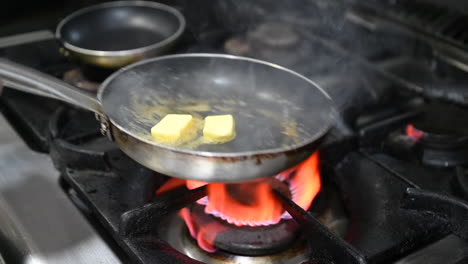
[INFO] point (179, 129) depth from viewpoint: 30.7 inches.
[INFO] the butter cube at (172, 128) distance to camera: 30.7 inches.
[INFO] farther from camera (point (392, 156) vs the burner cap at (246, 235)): Point (392, 156).
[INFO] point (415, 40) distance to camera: 40.8 inches.
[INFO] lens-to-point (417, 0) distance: 41.8 inches.
